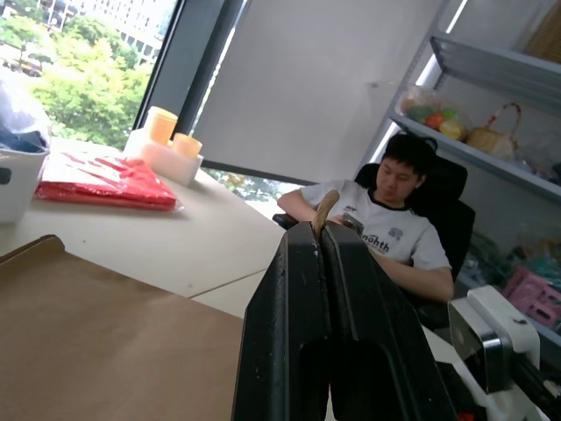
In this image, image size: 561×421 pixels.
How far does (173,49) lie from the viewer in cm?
106.0

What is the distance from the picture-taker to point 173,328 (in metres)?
0.313

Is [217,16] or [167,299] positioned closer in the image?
[167,299]

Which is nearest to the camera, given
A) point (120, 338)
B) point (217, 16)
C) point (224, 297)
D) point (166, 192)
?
point (120, 338)

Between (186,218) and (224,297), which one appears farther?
(186,218)

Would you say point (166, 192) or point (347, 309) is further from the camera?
point (166, 192)

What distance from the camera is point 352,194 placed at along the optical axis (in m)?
1.248

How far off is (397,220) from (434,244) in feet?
0.470

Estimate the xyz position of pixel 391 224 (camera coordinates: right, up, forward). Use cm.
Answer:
(38.3, -4.6, 119.6)

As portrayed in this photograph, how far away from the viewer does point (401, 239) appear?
1177mm

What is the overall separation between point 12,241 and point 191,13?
92.2 cm

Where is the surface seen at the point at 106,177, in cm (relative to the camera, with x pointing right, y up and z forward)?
(-27.0, 5.3, 53.4)

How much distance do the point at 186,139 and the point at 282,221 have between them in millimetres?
542

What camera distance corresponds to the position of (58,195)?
448 millimetres

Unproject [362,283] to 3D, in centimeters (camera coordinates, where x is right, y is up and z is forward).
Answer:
(1.6, -1.4, 6.6)

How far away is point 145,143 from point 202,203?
0.562 ft

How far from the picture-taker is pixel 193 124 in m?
1.069

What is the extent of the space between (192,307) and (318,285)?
0.321 metres

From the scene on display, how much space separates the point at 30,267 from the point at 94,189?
0.208m

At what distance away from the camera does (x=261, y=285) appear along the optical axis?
0.074 m

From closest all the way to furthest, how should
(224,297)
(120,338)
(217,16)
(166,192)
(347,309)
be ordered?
(347,309), (120,338), (224,297), (166,192), (217,16)

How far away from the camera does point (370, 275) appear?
0.227ft

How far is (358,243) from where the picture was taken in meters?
0.079
